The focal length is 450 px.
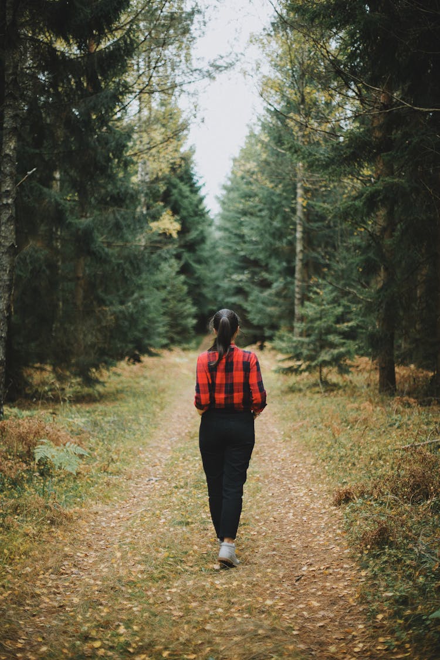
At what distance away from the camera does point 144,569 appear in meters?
4.43

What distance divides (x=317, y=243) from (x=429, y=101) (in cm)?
1206

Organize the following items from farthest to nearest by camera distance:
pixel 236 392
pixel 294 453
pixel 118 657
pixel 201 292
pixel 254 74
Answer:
1. pixel 201 292
2. pixel 254 74
3. pixel 294 453
4. pixel 236 392
5. pixel 118 657

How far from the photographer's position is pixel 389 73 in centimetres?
864

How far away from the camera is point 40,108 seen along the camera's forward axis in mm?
9648

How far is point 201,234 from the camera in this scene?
3262cm

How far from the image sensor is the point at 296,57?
11602 mm

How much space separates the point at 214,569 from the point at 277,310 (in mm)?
19346

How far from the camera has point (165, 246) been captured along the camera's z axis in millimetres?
16156

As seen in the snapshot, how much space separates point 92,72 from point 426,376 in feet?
34.2

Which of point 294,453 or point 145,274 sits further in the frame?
point 145,274

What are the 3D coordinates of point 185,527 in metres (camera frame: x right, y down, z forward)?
(-0.42, 2.40, 5.41)

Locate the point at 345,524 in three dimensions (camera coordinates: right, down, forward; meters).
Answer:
(1.44, 2.24, 5.14)

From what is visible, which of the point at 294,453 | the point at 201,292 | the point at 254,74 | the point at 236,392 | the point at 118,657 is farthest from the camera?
the point at 201,292

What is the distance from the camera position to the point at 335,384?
44.4 ft

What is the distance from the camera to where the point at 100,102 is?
9.95m

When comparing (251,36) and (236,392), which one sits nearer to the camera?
(236,392)

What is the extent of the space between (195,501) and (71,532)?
1.73 metres

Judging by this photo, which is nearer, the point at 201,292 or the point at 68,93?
the point at 68,93

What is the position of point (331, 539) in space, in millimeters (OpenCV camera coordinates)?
(1246, 2334, 4969)

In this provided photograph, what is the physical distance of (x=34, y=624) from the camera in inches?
139

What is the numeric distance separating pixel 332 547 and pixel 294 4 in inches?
401

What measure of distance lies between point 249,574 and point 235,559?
226mm
